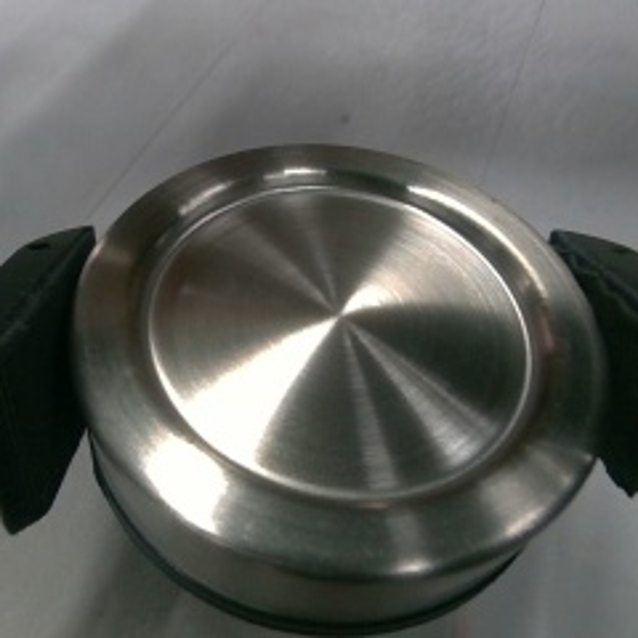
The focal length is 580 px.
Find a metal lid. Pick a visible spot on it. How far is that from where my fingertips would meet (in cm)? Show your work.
Where the fingertips would meet: at (310, 294), depth ≈ 10.8 cm
Metal lid: at (341, 378), depth ≈ 7.8 cm
Forward = object depth - fingertip depth = 7.8 - 10.8 = -3.0 cm
Right of the fingertips ≈ 0.3 cm
Down from the fingertips ≈ 1.3 cm
Straight-line distance = √(forward² + right² + down²) = √((-3.0)² + 0.3² + 1.3²) = 3.3 cm
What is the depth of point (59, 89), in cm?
18.1
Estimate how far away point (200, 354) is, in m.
0.08
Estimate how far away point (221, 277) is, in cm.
8.6
